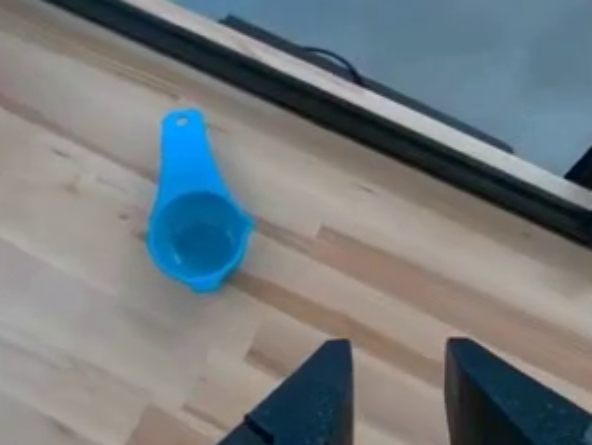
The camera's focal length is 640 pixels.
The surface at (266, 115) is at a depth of 502 mm.
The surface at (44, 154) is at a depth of 502 mm.
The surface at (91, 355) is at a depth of 453 mm.
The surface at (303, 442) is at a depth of 67 mm.
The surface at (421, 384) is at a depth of 433 mm.
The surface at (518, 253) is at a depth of 457 mm.
